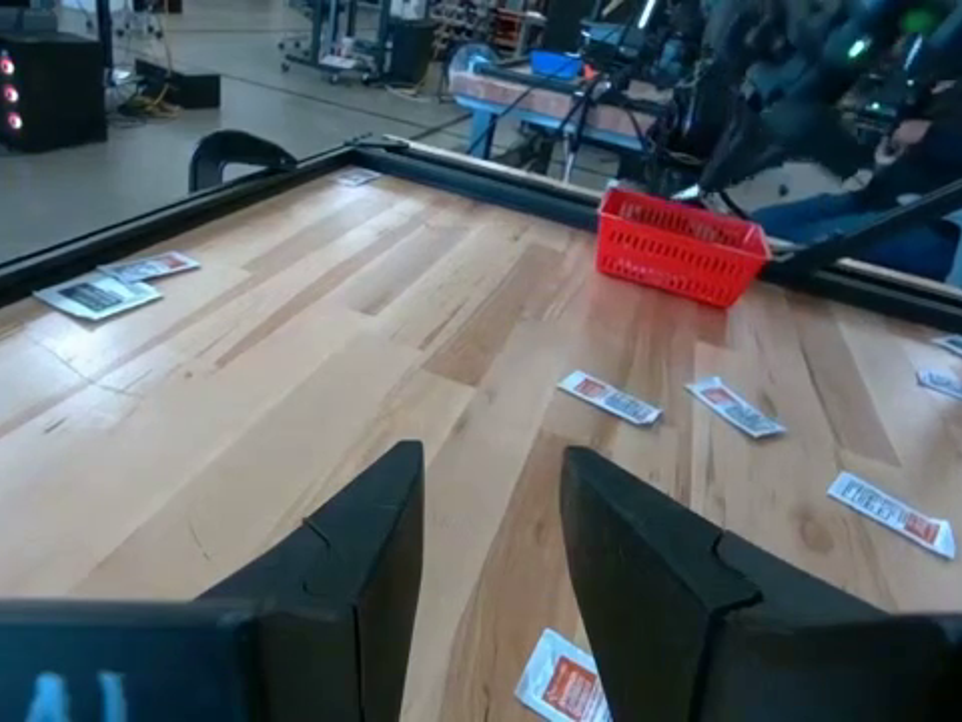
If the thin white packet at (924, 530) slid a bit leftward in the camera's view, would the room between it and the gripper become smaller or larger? smaller
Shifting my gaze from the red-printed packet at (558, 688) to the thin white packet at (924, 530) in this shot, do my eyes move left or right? right
